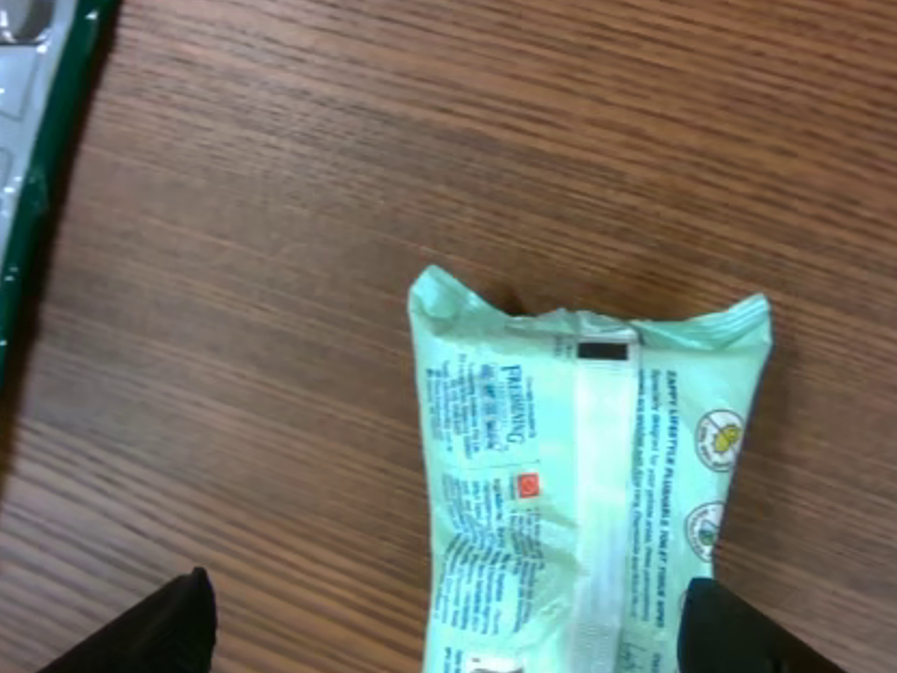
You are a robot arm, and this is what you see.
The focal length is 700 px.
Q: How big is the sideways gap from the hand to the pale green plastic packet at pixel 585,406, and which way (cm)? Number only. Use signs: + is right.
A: +2.9
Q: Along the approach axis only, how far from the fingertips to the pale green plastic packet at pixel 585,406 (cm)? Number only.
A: 5.6
